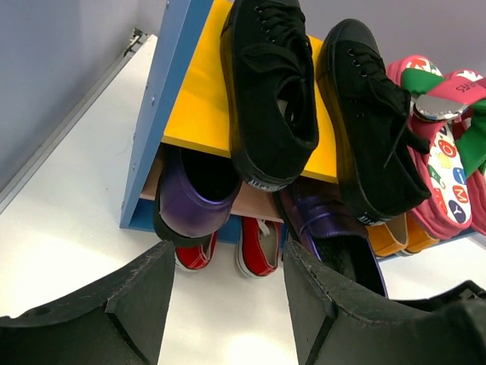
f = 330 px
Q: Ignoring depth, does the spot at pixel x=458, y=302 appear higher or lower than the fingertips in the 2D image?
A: lower
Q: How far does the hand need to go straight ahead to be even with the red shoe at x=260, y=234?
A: about 0.217 metres
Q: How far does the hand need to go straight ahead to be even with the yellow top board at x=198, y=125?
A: about 0.167 metres
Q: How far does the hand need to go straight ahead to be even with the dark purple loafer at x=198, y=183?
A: about 0.145 metres
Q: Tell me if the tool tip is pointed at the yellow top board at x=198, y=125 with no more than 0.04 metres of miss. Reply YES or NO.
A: NO
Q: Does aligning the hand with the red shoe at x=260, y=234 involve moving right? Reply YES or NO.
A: YES
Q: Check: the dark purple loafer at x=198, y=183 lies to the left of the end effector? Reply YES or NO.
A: YES
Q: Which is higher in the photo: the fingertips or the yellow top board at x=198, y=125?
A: the yellow top board at x=198, y=125
